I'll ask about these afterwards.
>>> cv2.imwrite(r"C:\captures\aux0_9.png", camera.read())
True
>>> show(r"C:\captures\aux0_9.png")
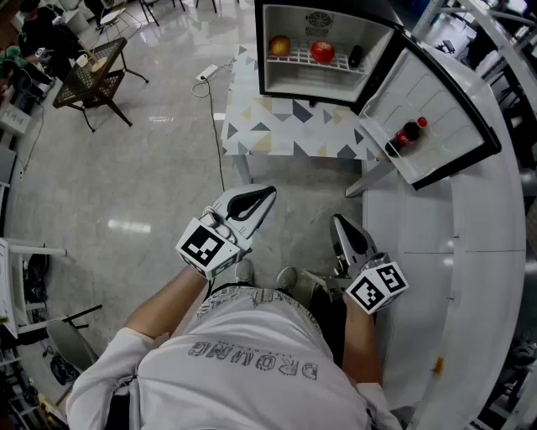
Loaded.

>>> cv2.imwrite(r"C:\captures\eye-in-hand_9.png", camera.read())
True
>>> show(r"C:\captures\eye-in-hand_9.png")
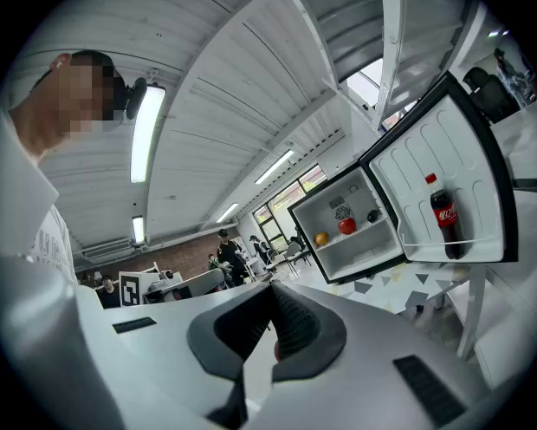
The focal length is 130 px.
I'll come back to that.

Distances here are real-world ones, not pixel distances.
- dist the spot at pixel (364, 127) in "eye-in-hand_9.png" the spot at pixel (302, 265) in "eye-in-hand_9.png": 14.3 feet
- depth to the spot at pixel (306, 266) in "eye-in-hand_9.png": 11.0 feet
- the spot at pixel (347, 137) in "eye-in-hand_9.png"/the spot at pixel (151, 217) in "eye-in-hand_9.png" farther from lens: The spot at pixel (347, 137) in "eye-in-hand_9.png"
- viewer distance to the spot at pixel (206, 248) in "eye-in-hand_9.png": 15.0 feet
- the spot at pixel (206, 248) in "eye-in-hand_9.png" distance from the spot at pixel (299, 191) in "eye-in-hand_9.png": 12.8 feet
